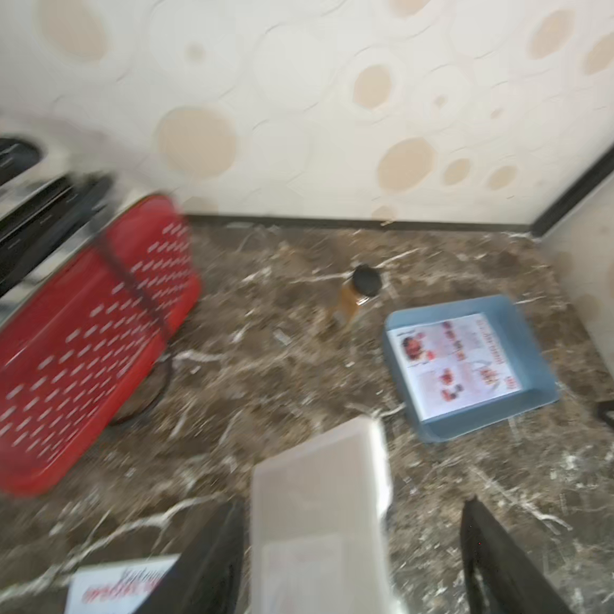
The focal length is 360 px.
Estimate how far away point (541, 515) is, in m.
0.51
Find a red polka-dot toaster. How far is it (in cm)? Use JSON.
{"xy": [9, 326], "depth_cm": 23.2}
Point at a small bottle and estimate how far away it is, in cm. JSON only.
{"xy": [363, 286], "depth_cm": 45.7}
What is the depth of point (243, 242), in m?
0.55
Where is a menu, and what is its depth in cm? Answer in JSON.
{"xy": [452, 360], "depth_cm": 57.6}
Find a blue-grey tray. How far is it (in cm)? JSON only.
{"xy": [441, 428], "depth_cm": 51.6}
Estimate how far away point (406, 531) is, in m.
0.44
